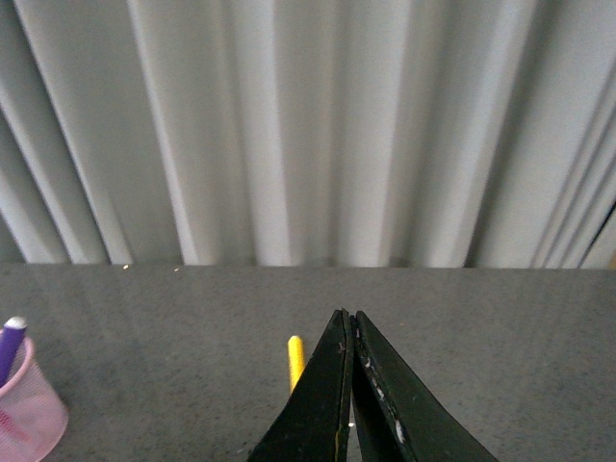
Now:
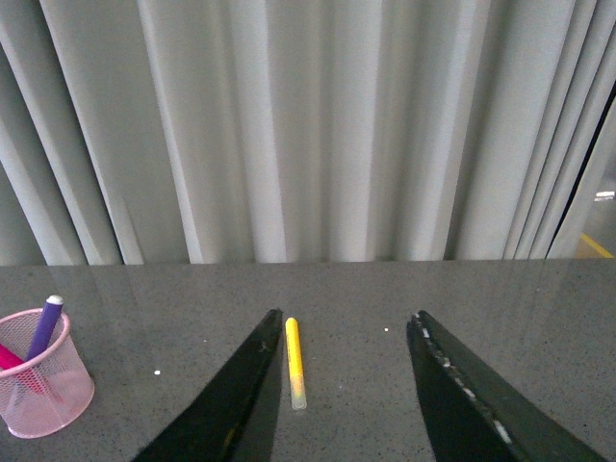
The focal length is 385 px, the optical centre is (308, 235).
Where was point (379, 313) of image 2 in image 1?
[394, 331]
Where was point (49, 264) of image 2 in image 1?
[28, 262]
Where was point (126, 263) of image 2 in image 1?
[113, 262]
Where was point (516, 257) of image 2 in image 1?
[546, 266]
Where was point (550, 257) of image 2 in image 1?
[583, 267]
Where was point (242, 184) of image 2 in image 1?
[242, 178]
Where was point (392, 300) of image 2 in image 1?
[408, 315]
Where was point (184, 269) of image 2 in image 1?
[176, 272]
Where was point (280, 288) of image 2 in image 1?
[283, 297]
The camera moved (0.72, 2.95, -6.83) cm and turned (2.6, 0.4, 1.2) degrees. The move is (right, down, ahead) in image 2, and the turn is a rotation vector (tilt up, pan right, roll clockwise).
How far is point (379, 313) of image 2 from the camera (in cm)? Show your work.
In image 1: (394, 331)
Lens distortion: small
Without the rotation = (394, 331) rotated by (-2.6, -0.4, -1.2) degrees = (394, 348)
Disparity in y = 348 - 313 = 35 px
Pixels from centre = 348 - 235 = 113 px
Depth = (focal length · move down - pixels from centre · move ahead) / disparity = (385 · 2.95 - 113 · (-6.83)) / 35 = (1135.75 - (-771.79)) / 35 = 1907.54 / 35 = 54.5 cm
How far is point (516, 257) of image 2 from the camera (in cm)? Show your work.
In image 1: (546, 266)
Lens distortion: small
Without the rotation = (546, 266) rotated by (-2.6, -0.4, -1.2) degrees = (544, 279)
Disparity in x = 544 - 516 = 28 px
Pixels from centre = 544 - 308 = 236 px
Depth = (focal length · move right - pixels from centre · move ahead) / disparity = (385 · 0.72 - 236 · (-6.83)) / 28 = (277.2 - (-1611.88)) / 28 = 1889.08 / 28 = 67.5 cm
